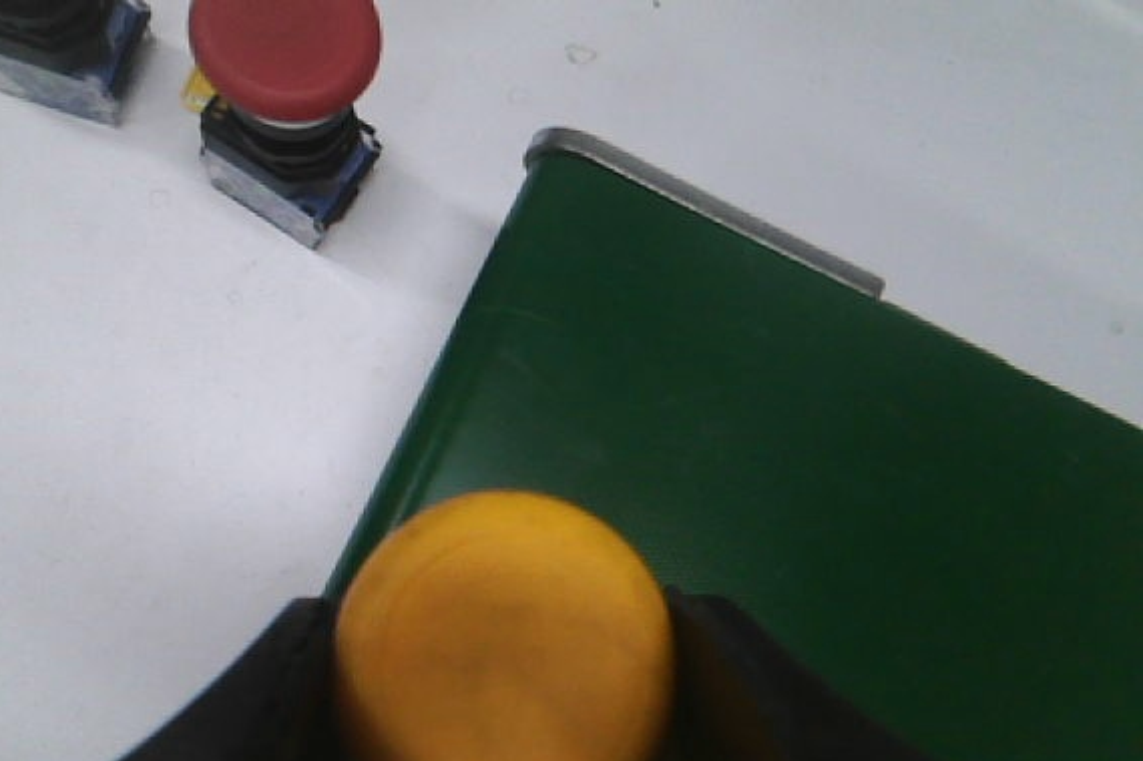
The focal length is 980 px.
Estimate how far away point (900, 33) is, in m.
0.308
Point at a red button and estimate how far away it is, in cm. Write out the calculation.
Location: (288, 61)
Edge pixels: (197, 61), (376, 61)
Size in pixels = 376 - 197 = 179 px
Physical size ≈ 3.5 cm
Depth = focal length * physical size / size in pixels = 980 * 3.5 / 179 = 19.2 cm
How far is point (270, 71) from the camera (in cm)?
19.7
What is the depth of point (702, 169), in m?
0.290
